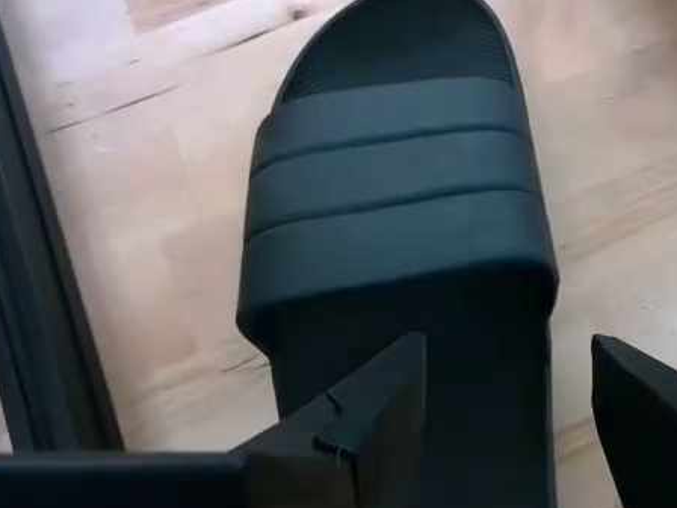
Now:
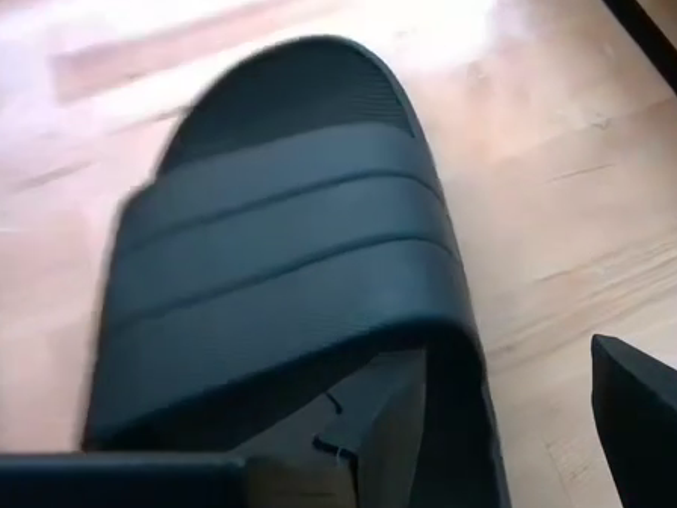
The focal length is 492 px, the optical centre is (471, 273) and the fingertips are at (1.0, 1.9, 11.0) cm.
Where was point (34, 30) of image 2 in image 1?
out of view
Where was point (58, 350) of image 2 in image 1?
[171, 257]
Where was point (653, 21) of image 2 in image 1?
out of view
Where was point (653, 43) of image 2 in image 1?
out of view
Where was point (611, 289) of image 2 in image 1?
[648, 197]
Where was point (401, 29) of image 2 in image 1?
out of view
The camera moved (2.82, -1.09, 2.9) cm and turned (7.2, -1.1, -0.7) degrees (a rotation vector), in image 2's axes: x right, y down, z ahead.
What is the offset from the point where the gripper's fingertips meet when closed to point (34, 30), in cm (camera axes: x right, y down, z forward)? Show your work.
In image 1: out of view, so can't triangulate
Depth ~ 21.0 cm
Right of the camera ~ -18.9 cm
Down from the camera ~ -10.5 cm
From the fingertips = (right, down, depth) - fingertips = (-18.9, -10.5, 21.0) - (1.0, 1.9, 11.0) = (-19.9, -12.4, 10.0) cm
Between the fingers? no
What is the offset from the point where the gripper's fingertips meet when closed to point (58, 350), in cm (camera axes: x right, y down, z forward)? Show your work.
In image 1: (171, 257)
Lens distortion: small
Without the rotation = (171, 257) rotated by (-7.2, 1.1, 0.7) degrees = (183, 315)
Disparity in x = 183 - 58 = 125 px
Pixels from centre = 183 - 471 = -288 px
Depth = (focal length * move right - pixels from centre * move ahead) / disparity = (492 * 2.82 - (-288) * 2.9) / 125 = (1387.44 - (-835.2)) / 125 = 2222.64 / 125 = 17.8 cm
Right of the camera ~ -15.2 cm
Down from the camera ~ 2.8 cm
From the fingertips = (right, down, depth) - fingertips = (-15.2, 2.8, 17.8) - (1.0, 1.9, 11.0) = (-16.2, 0.9, 6.8) cm
Between the fingers? no
